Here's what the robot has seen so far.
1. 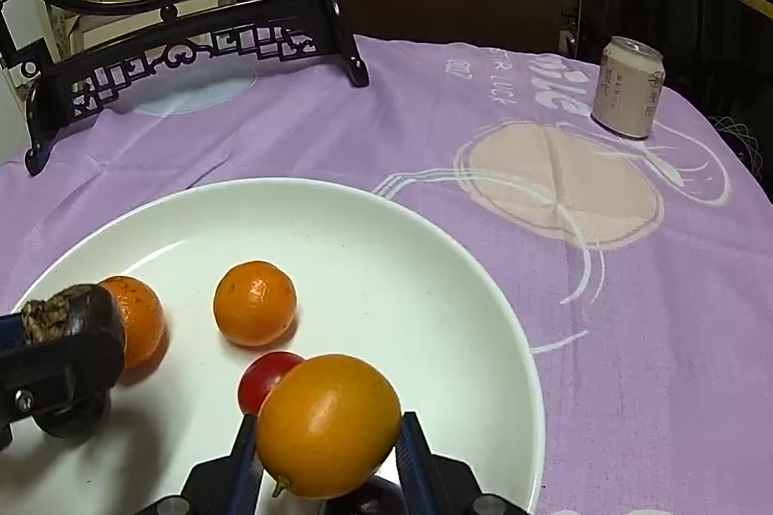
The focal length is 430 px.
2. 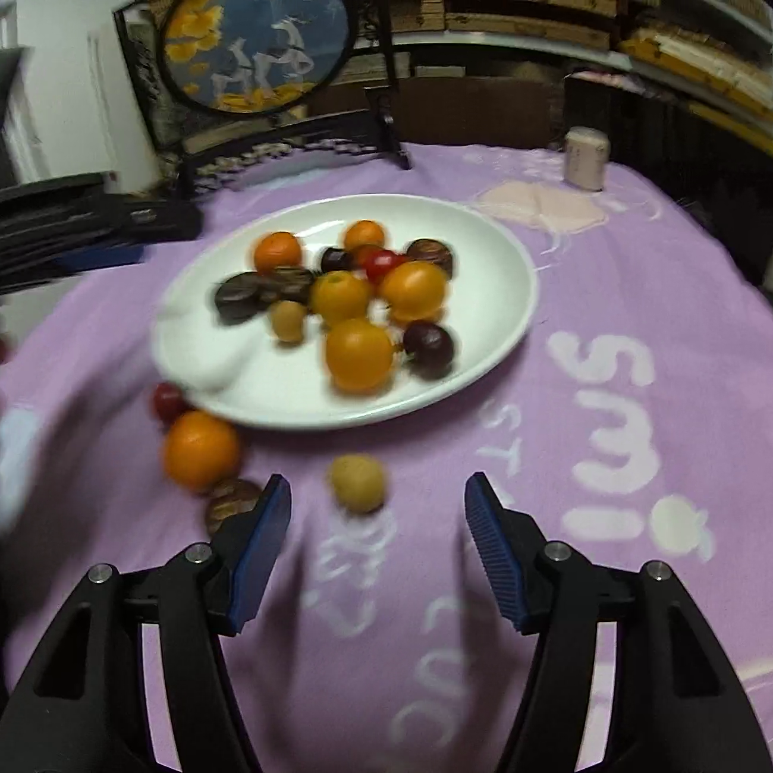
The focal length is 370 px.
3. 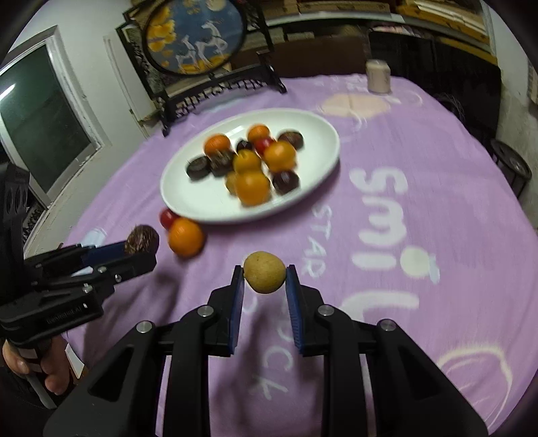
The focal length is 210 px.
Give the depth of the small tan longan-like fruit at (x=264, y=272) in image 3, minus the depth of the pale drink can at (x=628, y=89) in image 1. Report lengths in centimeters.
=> -17.2 cm
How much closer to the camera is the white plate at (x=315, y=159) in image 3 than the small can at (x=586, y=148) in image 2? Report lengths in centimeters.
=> 10.3 cm
